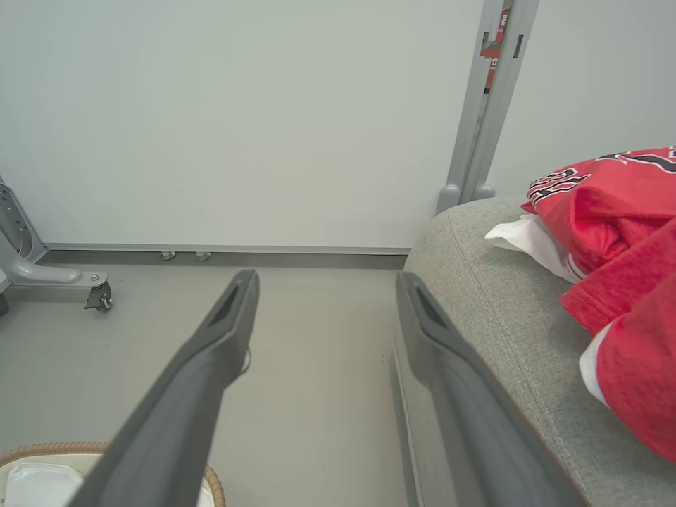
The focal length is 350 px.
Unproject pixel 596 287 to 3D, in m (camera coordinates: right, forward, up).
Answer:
(0.165, 0.229, -0.022)

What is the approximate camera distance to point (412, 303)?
3.83 inches

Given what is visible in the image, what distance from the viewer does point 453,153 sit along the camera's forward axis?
67.6 centimetres

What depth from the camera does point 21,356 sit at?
626 mm

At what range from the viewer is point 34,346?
2.119 feet

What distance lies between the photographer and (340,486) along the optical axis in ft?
1.579

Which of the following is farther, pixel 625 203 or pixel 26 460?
pixel 26 460

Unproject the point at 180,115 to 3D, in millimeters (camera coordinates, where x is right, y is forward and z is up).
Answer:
(-291, 617, 255)

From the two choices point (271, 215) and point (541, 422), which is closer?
point (541, 422)

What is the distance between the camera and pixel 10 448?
0.491 meters

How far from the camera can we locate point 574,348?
25.7 centimetres

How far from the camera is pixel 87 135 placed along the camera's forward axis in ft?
2.078

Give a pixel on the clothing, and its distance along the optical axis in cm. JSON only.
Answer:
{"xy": [659, 296], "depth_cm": 17.1}

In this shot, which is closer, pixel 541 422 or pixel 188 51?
pixel 541 422

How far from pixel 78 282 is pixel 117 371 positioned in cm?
23.2

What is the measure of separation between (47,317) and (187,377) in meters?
0.892

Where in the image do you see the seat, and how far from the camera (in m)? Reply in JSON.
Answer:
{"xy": [497, 282], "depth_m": 0.328}

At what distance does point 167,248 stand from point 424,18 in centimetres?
70.0

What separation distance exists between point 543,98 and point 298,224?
0.514 meters
